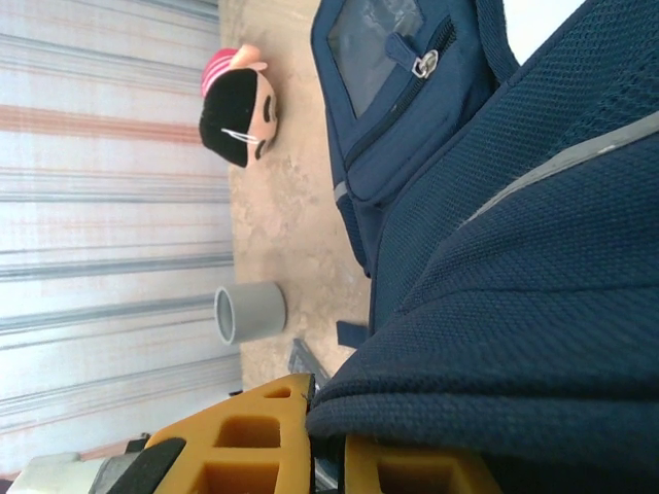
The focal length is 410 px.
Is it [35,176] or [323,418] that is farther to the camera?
[35,176]

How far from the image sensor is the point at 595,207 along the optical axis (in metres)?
0.088

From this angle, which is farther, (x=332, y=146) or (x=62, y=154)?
(x=62, y=154)

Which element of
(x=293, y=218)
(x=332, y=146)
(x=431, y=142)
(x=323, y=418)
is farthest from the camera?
(x=293, y=218)

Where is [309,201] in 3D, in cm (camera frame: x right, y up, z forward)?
(-2.0, 5.0, 46.7)

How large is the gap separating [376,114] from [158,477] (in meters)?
0.219

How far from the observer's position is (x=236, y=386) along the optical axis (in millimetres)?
754

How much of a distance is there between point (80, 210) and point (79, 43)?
0.847 ft

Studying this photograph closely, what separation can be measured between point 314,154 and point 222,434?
1.340ft

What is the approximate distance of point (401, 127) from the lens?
0.219 m

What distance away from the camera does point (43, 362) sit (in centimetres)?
59.4

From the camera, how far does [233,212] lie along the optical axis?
0.678 meters

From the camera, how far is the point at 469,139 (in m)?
0.167

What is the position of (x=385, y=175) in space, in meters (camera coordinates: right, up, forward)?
(0.034, 0.040, 0.233)

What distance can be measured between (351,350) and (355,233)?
0.166 metres

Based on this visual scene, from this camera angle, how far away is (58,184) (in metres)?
0.606

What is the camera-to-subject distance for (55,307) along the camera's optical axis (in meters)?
0.603
